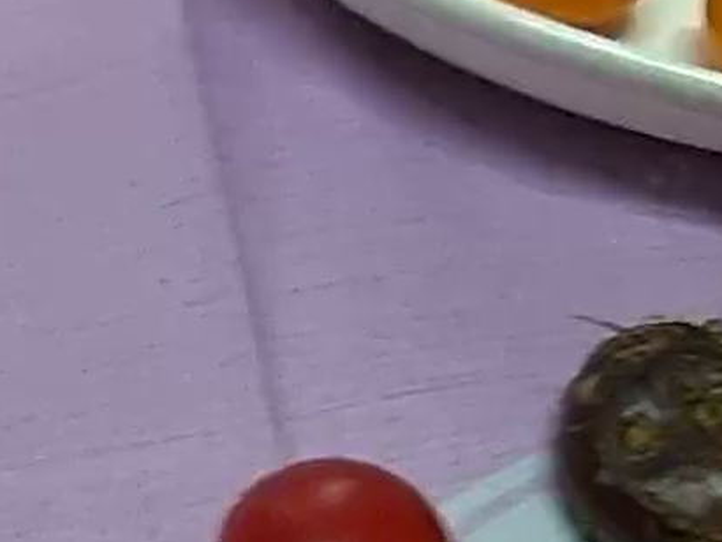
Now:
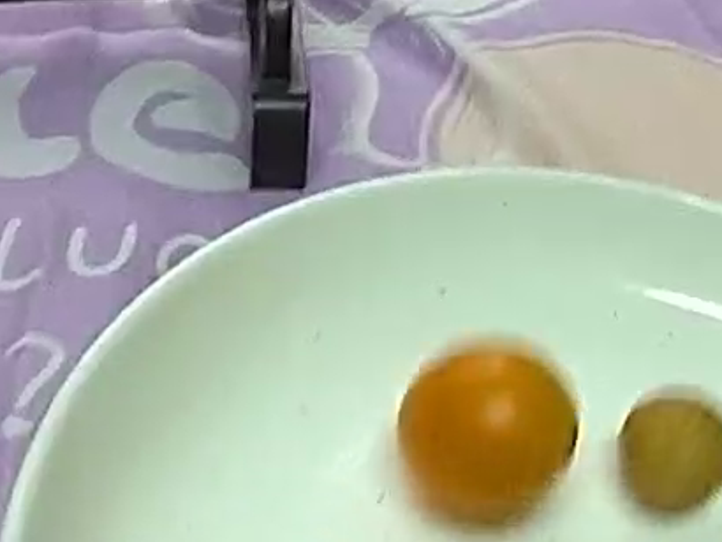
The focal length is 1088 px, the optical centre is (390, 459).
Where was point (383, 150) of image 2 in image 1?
out of view
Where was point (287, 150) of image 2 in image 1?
out of view
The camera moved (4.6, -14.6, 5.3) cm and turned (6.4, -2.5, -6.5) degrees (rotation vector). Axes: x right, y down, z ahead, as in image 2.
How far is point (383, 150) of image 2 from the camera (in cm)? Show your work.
Same point in image 1: out of view, so can't triangulate
Depth by eye ≈ 32.2 cm
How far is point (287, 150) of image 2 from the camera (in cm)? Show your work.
Same point in image 1: out of view, so can't triangulate
Depth by eye ≈ 30.5 cm
